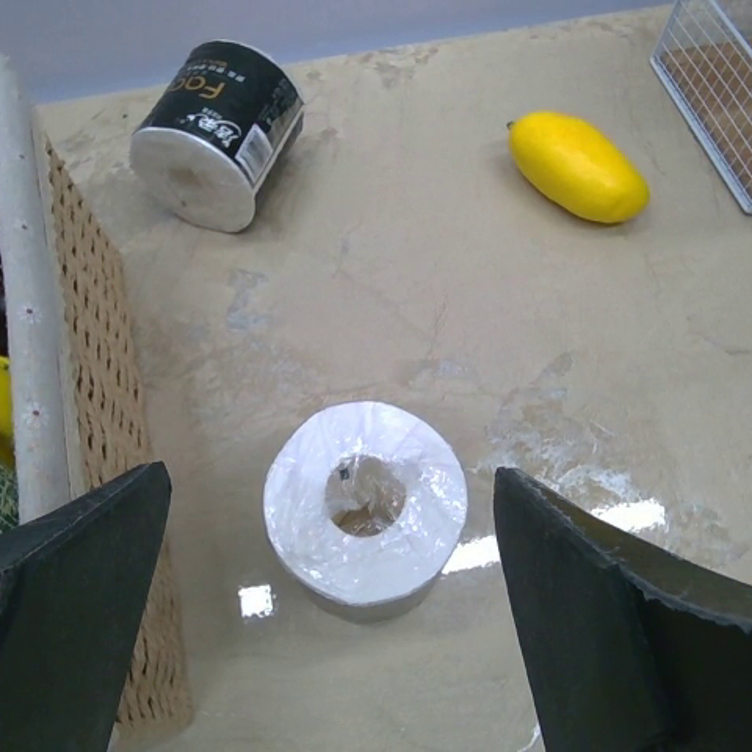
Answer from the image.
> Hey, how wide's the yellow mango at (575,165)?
Around 61 millimetres.
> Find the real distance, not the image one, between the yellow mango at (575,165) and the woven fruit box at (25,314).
Around 388 millimetres.
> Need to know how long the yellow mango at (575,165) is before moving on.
Around 114 millimetres.
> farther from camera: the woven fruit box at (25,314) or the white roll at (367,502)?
The white roll.
